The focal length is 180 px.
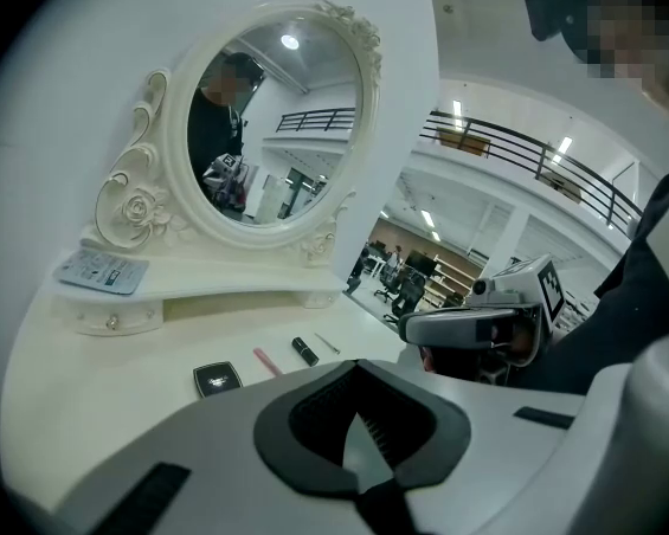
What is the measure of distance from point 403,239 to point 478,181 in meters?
2.499

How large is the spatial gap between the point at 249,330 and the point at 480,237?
4.725 metres

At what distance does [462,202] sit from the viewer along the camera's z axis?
2.799 m

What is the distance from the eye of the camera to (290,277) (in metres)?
0.519

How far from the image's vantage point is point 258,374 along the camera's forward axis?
284 millimetres

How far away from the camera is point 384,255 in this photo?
169.82 inches

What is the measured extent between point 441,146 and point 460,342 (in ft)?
10.111

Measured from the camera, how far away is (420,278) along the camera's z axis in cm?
281.7

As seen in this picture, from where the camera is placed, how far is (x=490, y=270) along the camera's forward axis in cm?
179.2

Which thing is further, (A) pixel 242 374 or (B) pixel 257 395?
(A) pixel 242 374

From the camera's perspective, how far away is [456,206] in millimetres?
3045

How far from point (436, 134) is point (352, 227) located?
307.5 cm

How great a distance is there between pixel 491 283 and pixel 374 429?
187mm

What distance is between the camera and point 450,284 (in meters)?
3.955

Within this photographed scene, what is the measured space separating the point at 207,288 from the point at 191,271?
0.070 m

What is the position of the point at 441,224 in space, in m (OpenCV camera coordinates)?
(2.593, -1.091, 3.922)

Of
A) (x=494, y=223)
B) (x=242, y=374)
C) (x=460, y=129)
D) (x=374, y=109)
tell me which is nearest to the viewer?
(x=242, y=374)

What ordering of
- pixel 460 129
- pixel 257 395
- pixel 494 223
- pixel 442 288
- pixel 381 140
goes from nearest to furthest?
pixel 257 395, pixel 381 140, pixel 460 129, pixel 494 223, pixel 442 288

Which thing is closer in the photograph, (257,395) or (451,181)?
(257,395)

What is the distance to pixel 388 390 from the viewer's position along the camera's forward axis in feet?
0.232

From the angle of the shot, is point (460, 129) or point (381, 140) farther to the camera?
point (460, 129)

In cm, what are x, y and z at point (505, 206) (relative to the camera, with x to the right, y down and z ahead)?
(232.6, -88.2, 180.8)

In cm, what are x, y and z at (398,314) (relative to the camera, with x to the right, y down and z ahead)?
(110.0, 80.8, 291.2)
